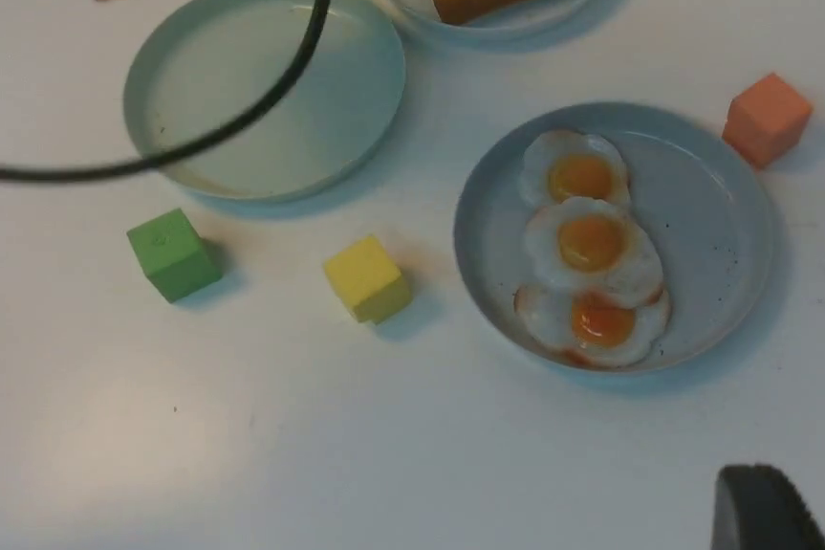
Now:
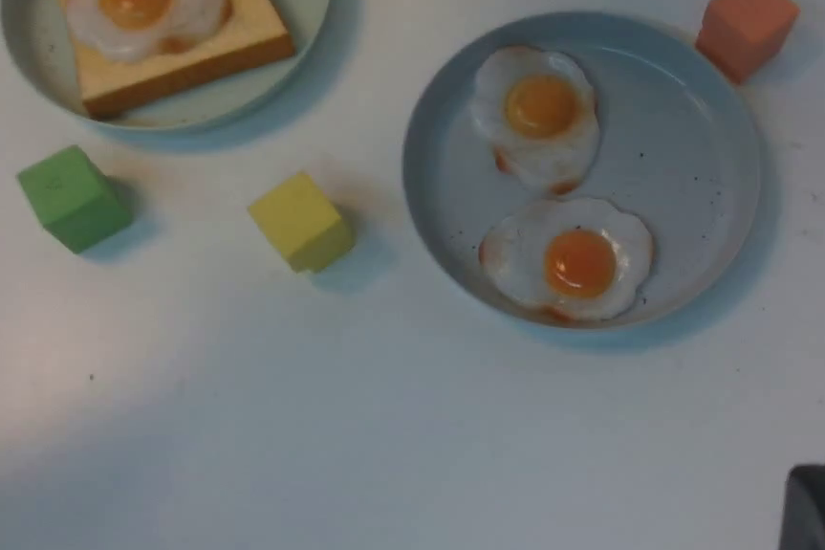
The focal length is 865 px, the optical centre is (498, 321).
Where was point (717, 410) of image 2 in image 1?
[732, 454]
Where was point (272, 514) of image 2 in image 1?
[328, 531]
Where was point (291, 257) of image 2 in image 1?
[355, 309]
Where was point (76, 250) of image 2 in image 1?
[171, 299]
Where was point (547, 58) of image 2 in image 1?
[587, 140]
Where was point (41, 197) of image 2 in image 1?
[146, 251]
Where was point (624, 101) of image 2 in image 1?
[654, 180]
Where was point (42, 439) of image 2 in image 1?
[134, 458]
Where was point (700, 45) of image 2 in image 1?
[726, 136]
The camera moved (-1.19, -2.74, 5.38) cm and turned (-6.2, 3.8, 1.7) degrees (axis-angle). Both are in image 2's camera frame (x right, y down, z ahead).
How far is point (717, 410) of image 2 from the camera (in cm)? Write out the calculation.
Match in image 1: (732, 454)
Lens distortion: small
With the camera's turn undone = (732, 454) rotated by (6.2, -3.8, -1.7) degrees = (672, 352)
Shift in y = 352 - 410 = -58 px
Pixels from centre = 352 - 321 = 31 px
Depth = (focal length * move down - pixels from centre * move ahead) / shift = (865 * (-2.74) - 31 * 5.38) / (-58) = (-2370.1 - 166.78) / (-58) = -2536.88 / (-58) = 43.7 cm
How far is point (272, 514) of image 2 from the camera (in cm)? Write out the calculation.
Match in image 1: (328, 531)
Lens distortion: small
With the camera's turn undone = (328, 531) rotated by (6.2, -3.8, -1.7) degrees = (277, 442)
Shift in y = 442 - 514 = -72 px
Pixels from centre = 442 - 321 = 121 px
Depth = (focal length * move down - pixels from centre * move ahead) / shift = (865 * (-2.74) - 121 * 5.38) / (-72) = (-2370.1 - 650.98) / (-72) = -3021.08 / (-72) = 42.0 cm
